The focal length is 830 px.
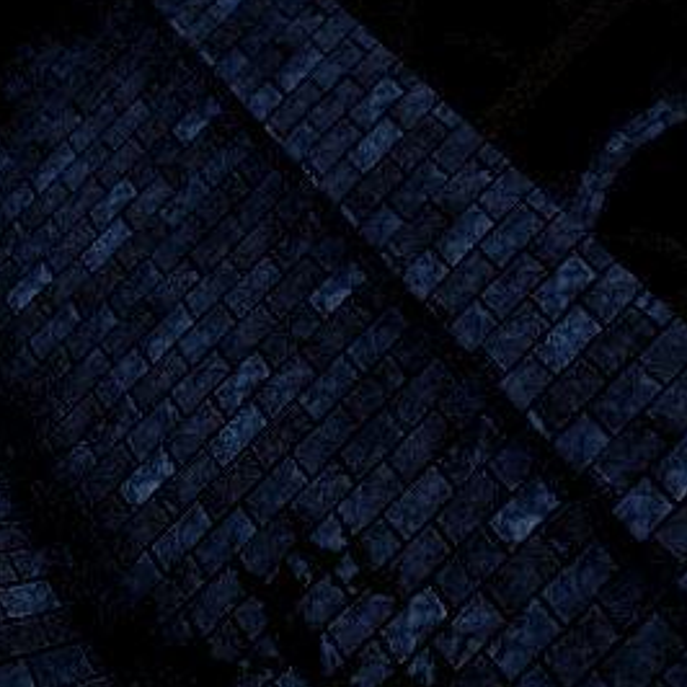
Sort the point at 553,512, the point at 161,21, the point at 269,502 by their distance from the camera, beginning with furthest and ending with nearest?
the point at 161,21 > the point at 269,502 > the point at 553,512

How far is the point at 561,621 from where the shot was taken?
4.06 m

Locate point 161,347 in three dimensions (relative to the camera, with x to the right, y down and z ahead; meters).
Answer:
(-1.05, -0.03, 5.17)

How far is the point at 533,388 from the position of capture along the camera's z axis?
3940 millimetres

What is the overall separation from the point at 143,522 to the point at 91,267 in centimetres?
159

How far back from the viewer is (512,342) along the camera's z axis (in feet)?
13.1

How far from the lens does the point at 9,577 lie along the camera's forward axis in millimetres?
4774

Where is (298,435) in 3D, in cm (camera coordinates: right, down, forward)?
(-22, 45, 473)

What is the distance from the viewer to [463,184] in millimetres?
4201

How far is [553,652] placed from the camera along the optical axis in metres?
4.07

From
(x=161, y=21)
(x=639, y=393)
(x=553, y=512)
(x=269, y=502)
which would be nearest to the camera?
(x=639, y=393)

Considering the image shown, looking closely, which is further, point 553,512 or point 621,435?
point 553,512

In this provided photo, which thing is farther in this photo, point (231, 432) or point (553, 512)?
point (231, 432)

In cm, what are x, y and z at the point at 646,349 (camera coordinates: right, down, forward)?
(140, 2, 374)

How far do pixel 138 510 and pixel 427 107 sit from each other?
276 centimetres

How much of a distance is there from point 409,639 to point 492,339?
149 centimetres

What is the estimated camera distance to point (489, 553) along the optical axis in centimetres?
423

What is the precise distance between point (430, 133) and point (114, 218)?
2.25 m

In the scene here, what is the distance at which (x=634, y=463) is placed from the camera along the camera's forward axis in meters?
3.72

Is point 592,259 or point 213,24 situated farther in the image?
point 213,24

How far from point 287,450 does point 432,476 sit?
0.83 meters

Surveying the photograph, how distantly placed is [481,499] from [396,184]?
5.42ft

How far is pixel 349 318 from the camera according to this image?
4.69 m
